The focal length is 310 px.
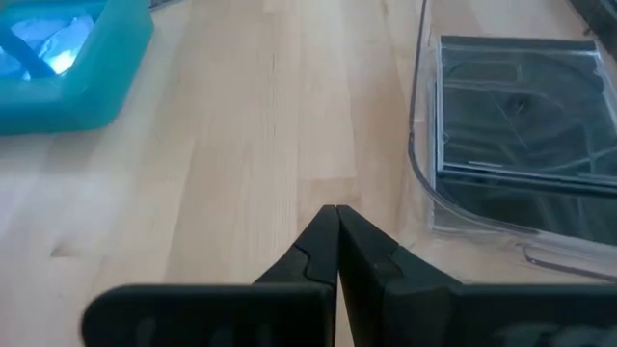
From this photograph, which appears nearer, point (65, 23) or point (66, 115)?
point (66, 115)

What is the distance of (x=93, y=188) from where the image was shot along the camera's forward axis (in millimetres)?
256

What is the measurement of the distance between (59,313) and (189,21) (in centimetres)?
32.2

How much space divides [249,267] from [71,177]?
0.182 metres

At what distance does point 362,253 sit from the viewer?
0.072 meters

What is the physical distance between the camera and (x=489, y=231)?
206 mm

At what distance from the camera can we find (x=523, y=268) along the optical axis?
0.191m

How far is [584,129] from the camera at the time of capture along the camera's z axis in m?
0.237

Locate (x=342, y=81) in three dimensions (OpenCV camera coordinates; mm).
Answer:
(34, -86, 294)

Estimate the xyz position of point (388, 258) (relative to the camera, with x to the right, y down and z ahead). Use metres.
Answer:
(0.018, 0.019, 0.067)

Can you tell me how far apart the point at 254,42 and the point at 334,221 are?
300 mm

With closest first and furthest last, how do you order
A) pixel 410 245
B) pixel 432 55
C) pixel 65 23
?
pixel 410 245 < pixel 432 55 < pixel 65 23

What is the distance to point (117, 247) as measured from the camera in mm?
225

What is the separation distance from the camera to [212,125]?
28.0cm

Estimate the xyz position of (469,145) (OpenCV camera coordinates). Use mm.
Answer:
(125, -21, 240)

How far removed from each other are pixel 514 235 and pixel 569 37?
227 mm

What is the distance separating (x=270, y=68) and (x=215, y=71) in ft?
0.188

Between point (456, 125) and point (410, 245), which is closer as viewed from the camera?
point (410, 245)

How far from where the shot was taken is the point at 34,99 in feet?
0.834

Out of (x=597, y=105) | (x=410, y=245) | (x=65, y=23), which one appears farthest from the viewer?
(x=65, y=23)

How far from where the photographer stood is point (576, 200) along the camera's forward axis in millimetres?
209

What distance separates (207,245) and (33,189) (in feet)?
0.560
